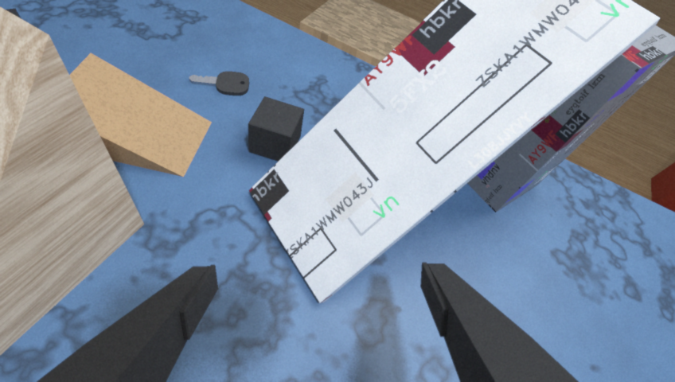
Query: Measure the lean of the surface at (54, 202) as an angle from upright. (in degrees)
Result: 0°
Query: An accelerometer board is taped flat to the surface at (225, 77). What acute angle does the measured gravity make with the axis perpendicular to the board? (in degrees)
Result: 0°
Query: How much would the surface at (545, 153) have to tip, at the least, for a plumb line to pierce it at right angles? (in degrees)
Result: 90°
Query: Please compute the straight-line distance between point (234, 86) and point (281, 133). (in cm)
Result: 8.8 cm
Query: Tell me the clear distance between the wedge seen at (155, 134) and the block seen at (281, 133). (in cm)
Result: 3.5 cm
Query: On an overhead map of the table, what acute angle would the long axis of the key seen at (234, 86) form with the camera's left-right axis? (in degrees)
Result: 2°
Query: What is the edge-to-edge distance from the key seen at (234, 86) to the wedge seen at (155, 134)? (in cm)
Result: 3.3 cm
